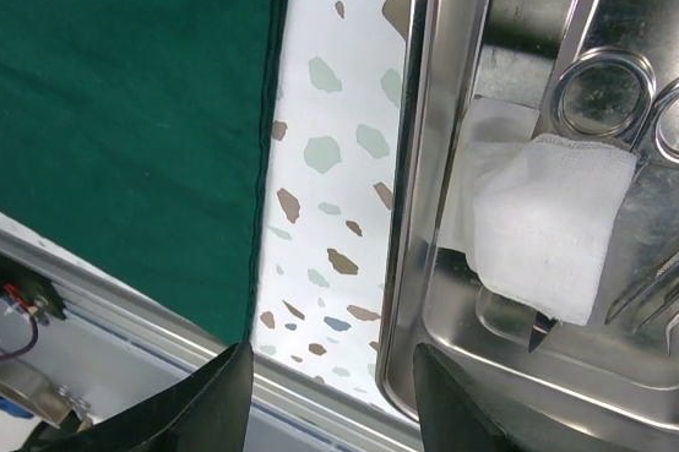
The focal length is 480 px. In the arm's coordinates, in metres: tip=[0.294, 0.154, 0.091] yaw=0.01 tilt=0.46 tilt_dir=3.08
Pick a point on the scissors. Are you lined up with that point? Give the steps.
Scissors: pixel (639, 135)
Going straight down, the gripper lands at: (381, 269)
Offset right in the image ~ 0.062 m
Offset up in the image ~ 0.048 m
Image right, in the arm's axes = (cos(yaw), sin(yaw)) = (cos(0.01), sin(0.01)) = (1.000, 0.010)
Image up, in the arm's axes = (-sin(yaw), cos(yaw)) = (-0.010, 1.000)
Move = offset right * image right + offset up * image up = 0.062 * (1.000, 0.010) + 0.048 * (-0.010, 1.000) = (0.062, 0.049) m
New position = tip + move = (0.294, 0.154) + (0.062, 0.049) = (0.356, 0.203) m
Length of the move = sqrt(0.062**2 + 0.049**2) = 0.079 m
Lined up (within 0.02 m)? 0.079 >= 0.02, so no
